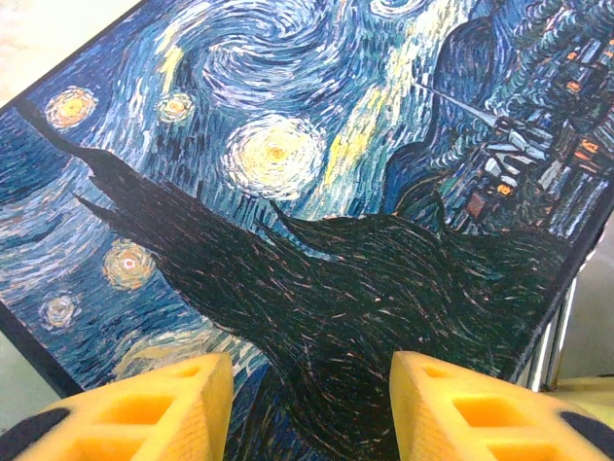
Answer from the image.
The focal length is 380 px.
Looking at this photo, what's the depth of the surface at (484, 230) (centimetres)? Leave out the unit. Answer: 11.6
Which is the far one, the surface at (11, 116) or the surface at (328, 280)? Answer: surface at (11, 116)
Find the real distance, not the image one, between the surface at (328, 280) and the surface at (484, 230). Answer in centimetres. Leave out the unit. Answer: 5.0
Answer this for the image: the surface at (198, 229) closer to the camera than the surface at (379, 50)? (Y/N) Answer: Y
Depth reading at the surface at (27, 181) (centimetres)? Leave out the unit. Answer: 12.9
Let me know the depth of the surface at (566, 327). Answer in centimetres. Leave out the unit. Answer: 17.7
